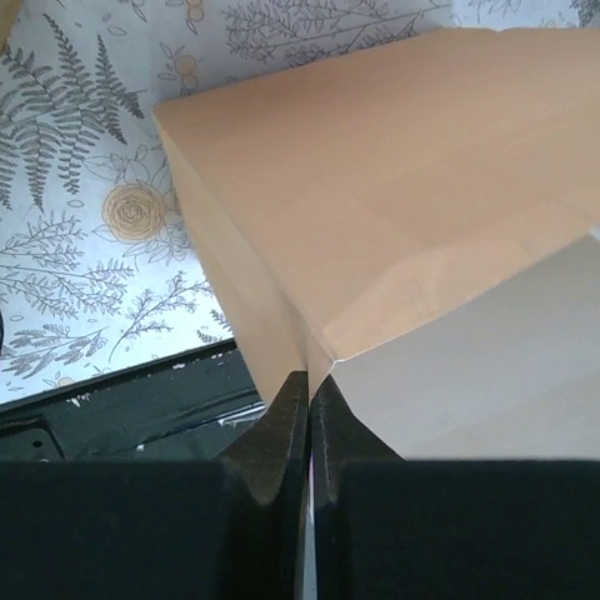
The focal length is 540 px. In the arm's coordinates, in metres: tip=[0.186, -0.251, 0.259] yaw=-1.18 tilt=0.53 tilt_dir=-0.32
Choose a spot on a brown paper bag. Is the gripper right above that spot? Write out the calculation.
Brown paper bag: at (519, 218)
Where the gripper would land: (183, 173)
Error right in the picture ~ 0.057 m
Error up in the picture ~ 0.040 m, ignoring height (the point only appears below the landing spot because of the viewpoint)
Picture right, in the arm's axes = (cos(yaw), sin(yaw)) = (cos(-1.18), sin(-1.18)) = (0.381, -0.925)
Picture up, in the arm's axes = (-sin(yaw), cos(yaw)) = (0.925, 0.381)
Move = error right * picture right + error up * picture up = 0.057 * (0.381, -0.925) + 0.040 * (0.925, 0.381) = (0.059, -0.037) m
Target = tip + move = (0.186, -0.251) + (0.059, -0.037) = (0.245, -0.288) m
Distance to move = sqrt(0.059**2 + (-0.037)**2) = 0.070 m
Lined up (within 0.02 m)? 0.070 >= 0.02, so no
